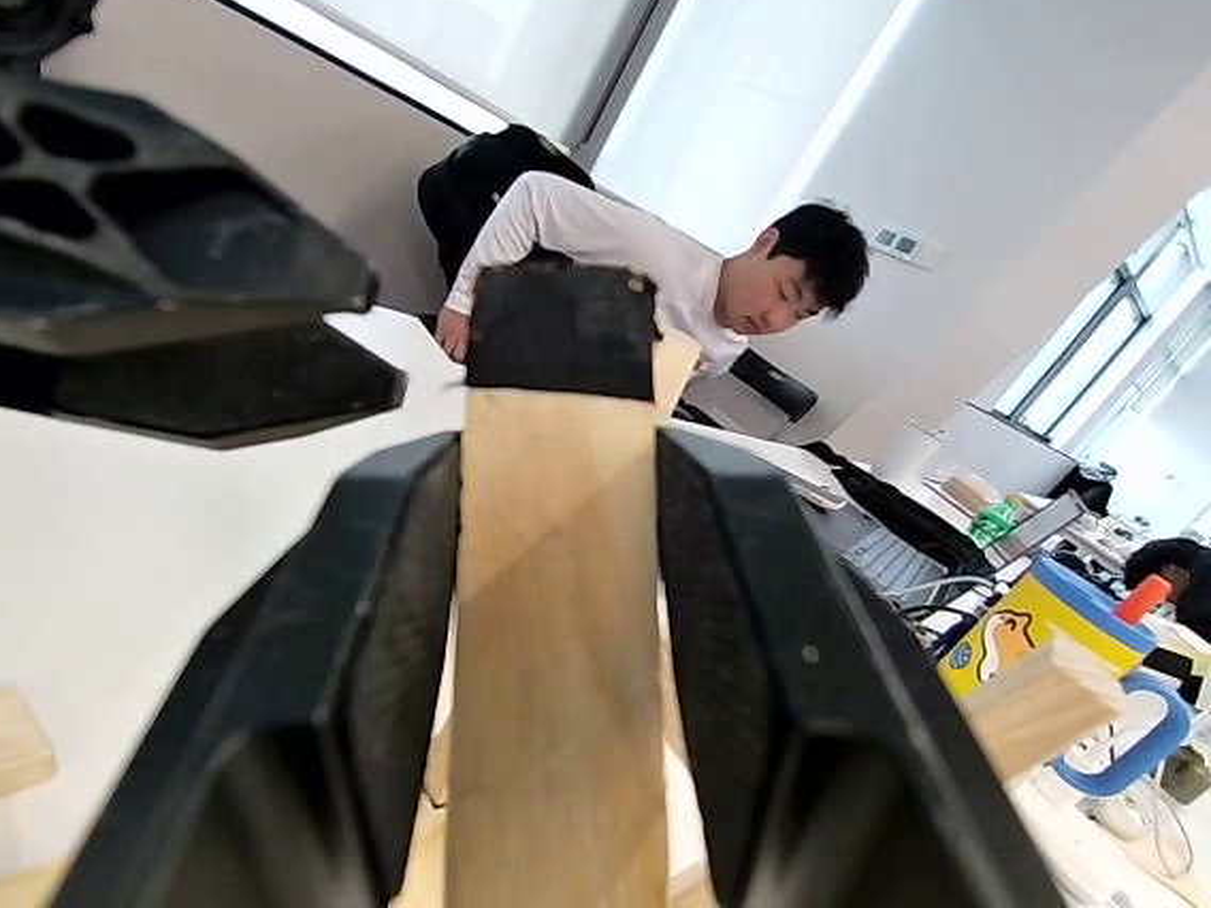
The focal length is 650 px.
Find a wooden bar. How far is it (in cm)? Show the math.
Location: (561, 631)
Opposite edges: (458, 582), (654, 591)
Apparent size = sqrt((654 - 458)^2 + (591 - 582)^2) = 196 px
Physical size ≈ 2.7 cm
Distance = focal length * physical size / apparent size = 650 * 2.7 / 196 = 9.0 cm
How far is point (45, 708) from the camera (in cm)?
26.0
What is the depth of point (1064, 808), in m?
0.562
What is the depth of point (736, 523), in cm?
6.8
